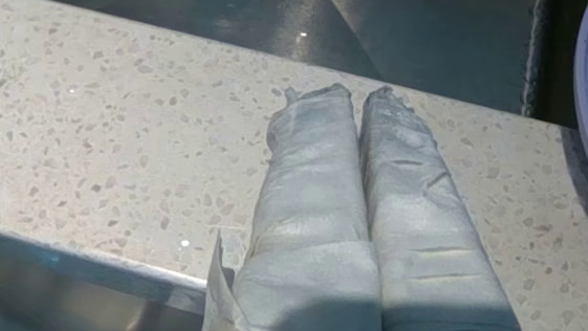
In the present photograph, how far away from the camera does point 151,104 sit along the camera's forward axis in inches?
9.92

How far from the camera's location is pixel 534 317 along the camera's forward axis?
0.22 metres

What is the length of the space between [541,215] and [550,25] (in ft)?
1.17

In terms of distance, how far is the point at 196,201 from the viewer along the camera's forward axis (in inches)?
9.29

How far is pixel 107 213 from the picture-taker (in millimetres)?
232

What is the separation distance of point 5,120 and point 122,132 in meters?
0.04

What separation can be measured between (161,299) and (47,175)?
0.195 feet

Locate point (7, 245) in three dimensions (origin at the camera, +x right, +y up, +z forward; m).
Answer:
(-0.100, -0.028, 0.236)

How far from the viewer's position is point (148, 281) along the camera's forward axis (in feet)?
0.75

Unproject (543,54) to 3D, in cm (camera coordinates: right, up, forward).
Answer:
(19.9, 8.8, 54.0)

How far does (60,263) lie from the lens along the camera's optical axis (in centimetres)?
23.6

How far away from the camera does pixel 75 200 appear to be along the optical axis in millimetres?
234

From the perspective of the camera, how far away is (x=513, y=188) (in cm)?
24.5

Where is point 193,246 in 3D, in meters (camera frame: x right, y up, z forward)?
(-0.034, -0.027, 0.229)

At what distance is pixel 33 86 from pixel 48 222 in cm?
5.6

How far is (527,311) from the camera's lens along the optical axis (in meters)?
0.22

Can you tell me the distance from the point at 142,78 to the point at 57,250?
0.237 feet

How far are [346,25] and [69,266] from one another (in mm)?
373
